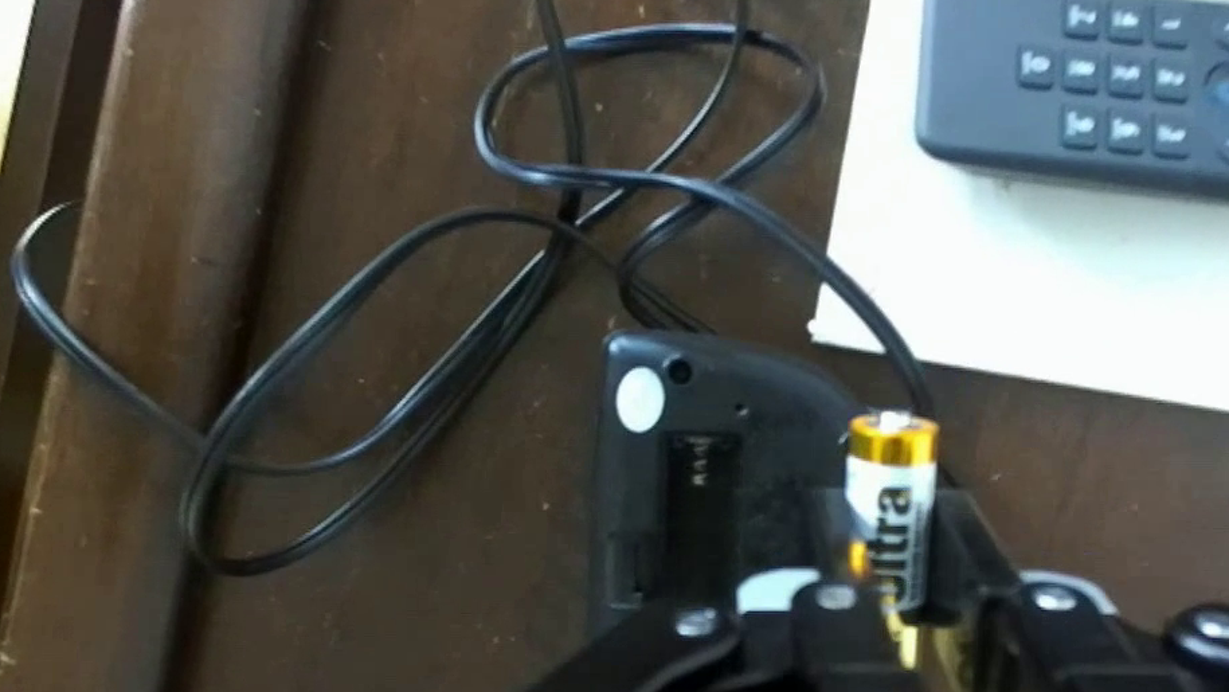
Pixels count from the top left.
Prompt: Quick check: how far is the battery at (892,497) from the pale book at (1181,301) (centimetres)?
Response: 12.5 centimetres

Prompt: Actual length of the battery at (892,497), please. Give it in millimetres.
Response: 28 millimetres

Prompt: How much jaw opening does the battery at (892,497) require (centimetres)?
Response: 1.2 centimetres

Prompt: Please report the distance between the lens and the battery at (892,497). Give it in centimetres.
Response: 15.5 centimetres

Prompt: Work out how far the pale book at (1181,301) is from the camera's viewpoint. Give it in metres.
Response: 0.236 metres

